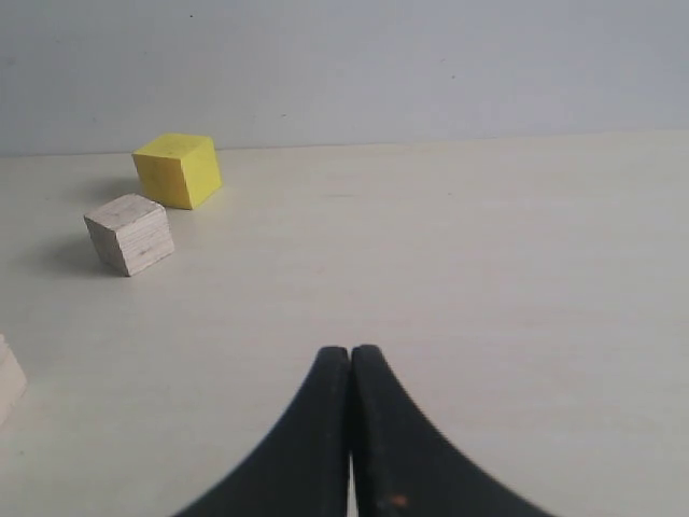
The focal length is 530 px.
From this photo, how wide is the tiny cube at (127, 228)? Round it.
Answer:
Around 0.07 metres
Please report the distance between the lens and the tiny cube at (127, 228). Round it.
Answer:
Around 0.46 metres
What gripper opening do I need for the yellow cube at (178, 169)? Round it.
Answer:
Around 0.08 metres
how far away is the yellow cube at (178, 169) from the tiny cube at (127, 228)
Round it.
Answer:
Around 0.11 metres
